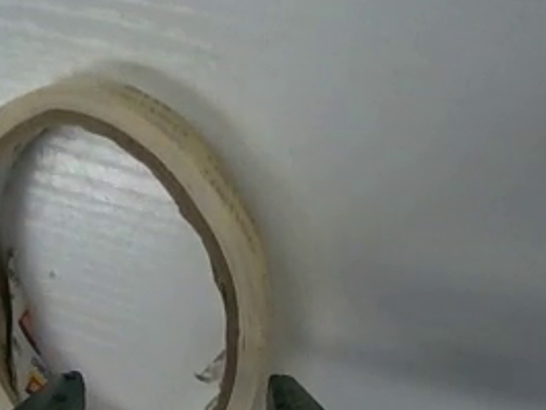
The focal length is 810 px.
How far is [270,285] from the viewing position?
0.195 meters

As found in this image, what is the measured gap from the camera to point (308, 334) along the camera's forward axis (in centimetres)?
19.9

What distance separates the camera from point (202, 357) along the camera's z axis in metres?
0.204

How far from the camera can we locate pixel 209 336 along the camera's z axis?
0.664 feet

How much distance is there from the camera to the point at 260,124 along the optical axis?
0.187 metres

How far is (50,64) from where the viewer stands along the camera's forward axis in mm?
189

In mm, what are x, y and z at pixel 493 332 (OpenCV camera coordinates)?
(52, 30, 193)

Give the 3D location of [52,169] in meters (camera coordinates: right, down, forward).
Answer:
(-0.054, -0.009, 0.196)

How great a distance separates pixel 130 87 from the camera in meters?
0.188

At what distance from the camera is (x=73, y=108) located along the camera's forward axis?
181mm

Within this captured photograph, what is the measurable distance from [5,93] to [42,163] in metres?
0.019

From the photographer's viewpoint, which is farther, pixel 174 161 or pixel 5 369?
pixel 5 369

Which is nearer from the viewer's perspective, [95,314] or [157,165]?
[157,165]

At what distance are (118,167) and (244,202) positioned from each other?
0.104 feet

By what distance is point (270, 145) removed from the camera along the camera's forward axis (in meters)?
0.188

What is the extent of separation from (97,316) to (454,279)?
0.089 m

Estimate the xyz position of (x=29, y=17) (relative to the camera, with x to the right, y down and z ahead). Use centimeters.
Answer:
(-5.6, -4.3, 18.7)

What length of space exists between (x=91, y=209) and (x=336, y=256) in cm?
6.1

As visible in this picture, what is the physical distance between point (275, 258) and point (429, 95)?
0.166ft
